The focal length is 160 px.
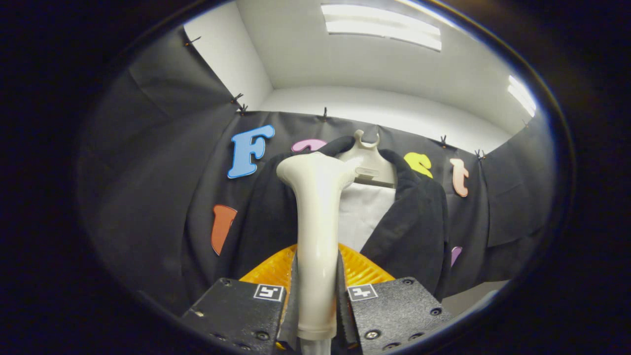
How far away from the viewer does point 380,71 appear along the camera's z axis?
1.402m

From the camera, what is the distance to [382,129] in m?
0.865

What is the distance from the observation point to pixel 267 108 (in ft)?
5.747

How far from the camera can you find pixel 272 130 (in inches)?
31.90

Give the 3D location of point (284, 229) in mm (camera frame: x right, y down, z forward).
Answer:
(-49, 79, 207)

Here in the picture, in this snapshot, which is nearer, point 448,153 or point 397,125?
point 448,153

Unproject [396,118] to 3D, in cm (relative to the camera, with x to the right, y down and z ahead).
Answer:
(79.4, -72.7, 139.7)

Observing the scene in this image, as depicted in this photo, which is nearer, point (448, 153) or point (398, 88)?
point (448, 153)

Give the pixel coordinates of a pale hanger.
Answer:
(367, 162)

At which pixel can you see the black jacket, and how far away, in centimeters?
(414, 222), 20.4 centimeters

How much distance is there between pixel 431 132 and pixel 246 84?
2.130m

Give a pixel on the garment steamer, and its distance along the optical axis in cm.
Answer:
(315, 231), 11.5 cm

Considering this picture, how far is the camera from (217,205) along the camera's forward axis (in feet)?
2.032

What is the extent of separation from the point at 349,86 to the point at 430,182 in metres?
2.100

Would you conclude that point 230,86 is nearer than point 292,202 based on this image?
No

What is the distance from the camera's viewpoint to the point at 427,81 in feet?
4.146

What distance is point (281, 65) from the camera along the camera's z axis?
1535 mm

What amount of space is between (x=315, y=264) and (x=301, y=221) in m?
0.042

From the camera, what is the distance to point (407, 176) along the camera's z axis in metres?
0.257

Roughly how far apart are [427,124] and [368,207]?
5.499 ft
